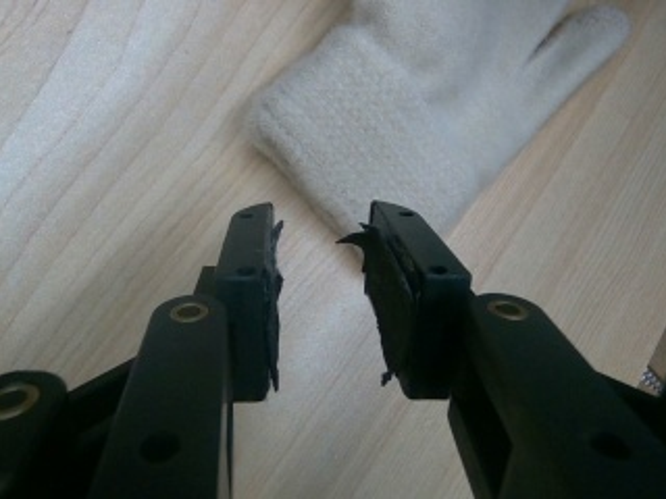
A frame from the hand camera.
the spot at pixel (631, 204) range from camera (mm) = 211
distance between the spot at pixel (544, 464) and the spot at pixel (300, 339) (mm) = 104
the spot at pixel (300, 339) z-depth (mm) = 151
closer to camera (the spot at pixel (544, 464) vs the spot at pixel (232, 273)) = spot at pixel (544, 464)
